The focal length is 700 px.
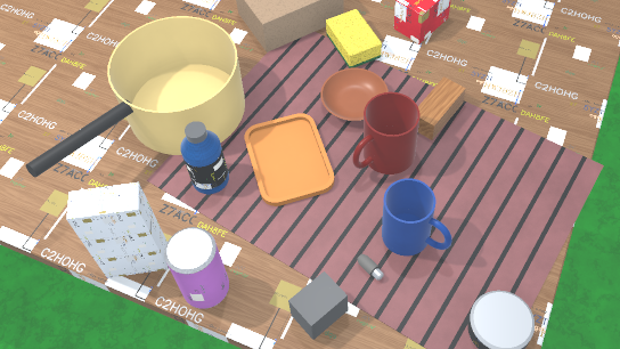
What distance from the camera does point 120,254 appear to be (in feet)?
3.209

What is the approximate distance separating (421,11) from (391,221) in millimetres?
420

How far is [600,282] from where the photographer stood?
197.1 cm

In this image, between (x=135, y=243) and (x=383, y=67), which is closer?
(x=135, y=243)

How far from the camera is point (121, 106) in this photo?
1050 millimetres

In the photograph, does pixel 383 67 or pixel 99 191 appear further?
pixel 383 67

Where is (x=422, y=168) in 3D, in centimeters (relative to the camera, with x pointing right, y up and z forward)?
(17.8, 1.0, 109.9)

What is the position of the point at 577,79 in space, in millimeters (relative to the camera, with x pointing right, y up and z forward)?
(462, 164, 1181)

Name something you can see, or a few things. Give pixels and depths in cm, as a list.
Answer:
- sponge (353, 39): 120.6 cm
- can (197, 267): 89.6 cm
- box (422, 8): 118.9 cm
- mug (389, 121): 111.3 cm

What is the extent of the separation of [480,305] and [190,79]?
2.035 feet

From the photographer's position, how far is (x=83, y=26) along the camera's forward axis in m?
1.311

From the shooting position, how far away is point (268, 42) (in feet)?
4.046

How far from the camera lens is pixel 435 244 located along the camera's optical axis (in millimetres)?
994

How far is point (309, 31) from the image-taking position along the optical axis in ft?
4.150

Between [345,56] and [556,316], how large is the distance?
112.1 centimetres

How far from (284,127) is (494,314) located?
0.450 metres

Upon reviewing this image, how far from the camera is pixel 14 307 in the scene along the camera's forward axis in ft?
6.700
